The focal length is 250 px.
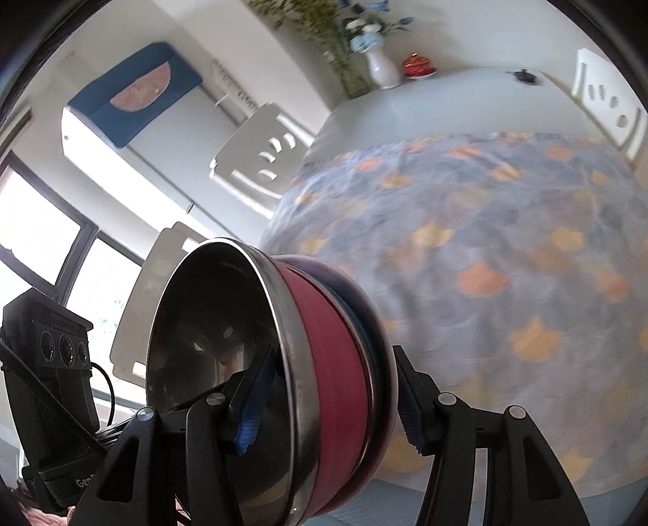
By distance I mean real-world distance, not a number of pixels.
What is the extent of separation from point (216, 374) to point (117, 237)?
5.111 feet

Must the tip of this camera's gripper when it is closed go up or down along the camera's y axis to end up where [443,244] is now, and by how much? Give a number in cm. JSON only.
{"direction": "up", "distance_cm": 9.0}

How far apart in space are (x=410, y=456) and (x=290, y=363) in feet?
0.711

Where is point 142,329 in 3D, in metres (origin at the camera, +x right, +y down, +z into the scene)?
(-0.371, 0.087, 0.400)

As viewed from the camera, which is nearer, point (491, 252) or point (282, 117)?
point (491, 252)

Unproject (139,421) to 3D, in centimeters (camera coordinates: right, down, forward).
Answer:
(-6.1, 4.4, 5.6)

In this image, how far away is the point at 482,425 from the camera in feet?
0.205

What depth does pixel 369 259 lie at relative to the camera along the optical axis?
33.5 centimetres

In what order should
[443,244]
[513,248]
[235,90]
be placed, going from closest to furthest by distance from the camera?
[513,248] → [443,244] → [235,90]

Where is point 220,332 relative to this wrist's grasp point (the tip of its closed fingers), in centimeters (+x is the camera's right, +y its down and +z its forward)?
(-7.3, -0.5, 2.9)

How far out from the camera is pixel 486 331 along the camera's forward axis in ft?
0.710

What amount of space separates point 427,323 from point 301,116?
2.774 ft

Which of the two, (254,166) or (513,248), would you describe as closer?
(513,248)

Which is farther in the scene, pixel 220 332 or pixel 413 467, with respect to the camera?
pixel 413 467

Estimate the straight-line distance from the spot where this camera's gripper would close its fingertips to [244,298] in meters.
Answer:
0.065

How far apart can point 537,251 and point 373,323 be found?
0.265m

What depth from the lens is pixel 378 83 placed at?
620 millimetres

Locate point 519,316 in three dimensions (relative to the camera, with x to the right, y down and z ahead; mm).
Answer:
(202, 31, 202)

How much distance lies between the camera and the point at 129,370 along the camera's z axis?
365mm

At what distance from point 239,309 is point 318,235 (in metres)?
0.278

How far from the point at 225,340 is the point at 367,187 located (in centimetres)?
35.8

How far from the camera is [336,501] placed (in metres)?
0.081

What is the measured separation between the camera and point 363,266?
13.19 inches

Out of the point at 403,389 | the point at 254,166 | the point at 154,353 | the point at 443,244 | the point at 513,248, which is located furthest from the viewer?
the point at 254,166

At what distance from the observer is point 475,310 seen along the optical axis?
23.2 cm

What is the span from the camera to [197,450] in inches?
2.01

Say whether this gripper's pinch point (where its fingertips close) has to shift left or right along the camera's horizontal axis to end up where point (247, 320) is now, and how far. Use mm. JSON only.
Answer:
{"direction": "left", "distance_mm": 53}
